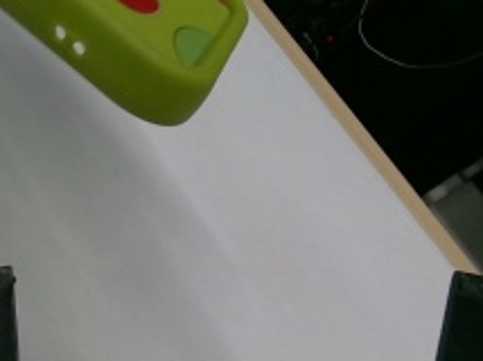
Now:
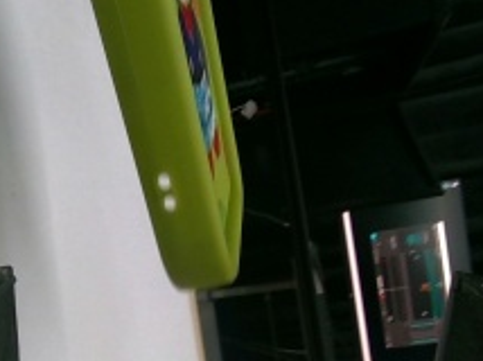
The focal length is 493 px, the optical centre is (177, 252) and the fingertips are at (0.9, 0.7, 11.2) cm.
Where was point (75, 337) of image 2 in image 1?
[252, 266]
